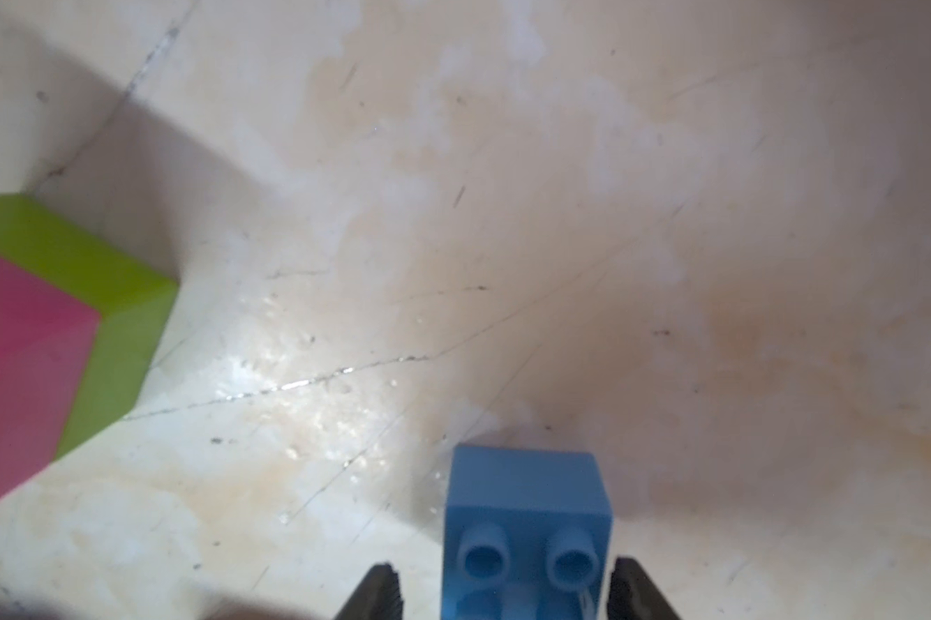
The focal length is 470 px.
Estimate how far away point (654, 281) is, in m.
0.10
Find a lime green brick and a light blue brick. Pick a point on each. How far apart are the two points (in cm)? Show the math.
Lime green brick: at (12, 226), depth: about 7.9 cm
Light blue brick: at (528, 505), depth: about 8.6 cm
Offset in the image plane: about 9.9 cm
Depth offset = 8.6 - 7.9 = 0.7 cm
Straight-line distance = sqrt(offset in the image plane^2 + depth offset^2) = sqrt(9.9^2 + 0.7^2) = 9.9 cm
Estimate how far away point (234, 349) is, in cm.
9.7
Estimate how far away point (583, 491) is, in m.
0.09
